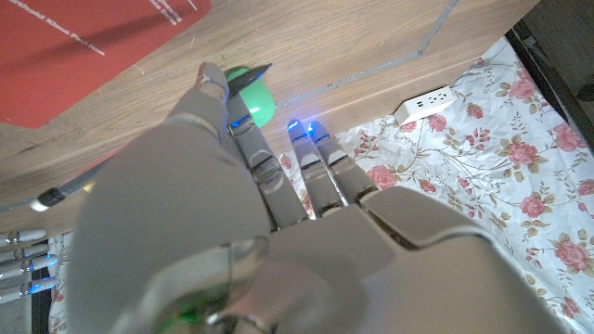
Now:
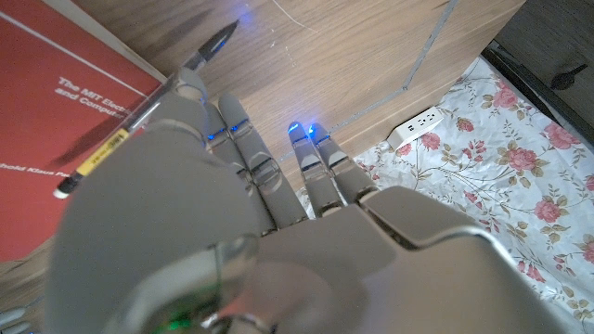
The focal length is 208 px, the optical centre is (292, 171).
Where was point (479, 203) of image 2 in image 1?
[469, 190]
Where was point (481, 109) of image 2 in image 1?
[494, 97]
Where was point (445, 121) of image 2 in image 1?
[457, 104]
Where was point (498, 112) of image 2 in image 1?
[511, 103]
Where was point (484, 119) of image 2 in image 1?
[495, 108]
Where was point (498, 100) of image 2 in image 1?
[515, 90]
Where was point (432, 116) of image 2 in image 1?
[443, 96]
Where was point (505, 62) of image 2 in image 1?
[536, 62]
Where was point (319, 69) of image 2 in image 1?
[334, 0]
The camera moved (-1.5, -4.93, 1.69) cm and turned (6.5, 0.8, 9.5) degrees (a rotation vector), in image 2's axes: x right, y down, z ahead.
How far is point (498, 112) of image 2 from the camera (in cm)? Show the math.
Match in image 1: (511, 103)
Lens distortion: small
Without the rotation = (511, 103) rotated by (-6.5, -0.8, -9.5) degrees = (485, 96)
Shift in y = 96 - 112 = -16 px
Pixels from centre = 96 - 171 = -75 px
Depth = (focal length * move down - pixels from centre * move ahead) / shift = (208 * (-4.93) - (-75) * 1.69) / (-16) = (-1025.44 - (-126.75)) / (-16) = -898.69 / (-16) = 56.2 cm
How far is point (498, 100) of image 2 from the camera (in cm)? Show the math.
Match in image 1: (515, 90)
Lens distortion: small, but non-square pixels can throw off triangulation
Depth by eye ~ 56.7 cm
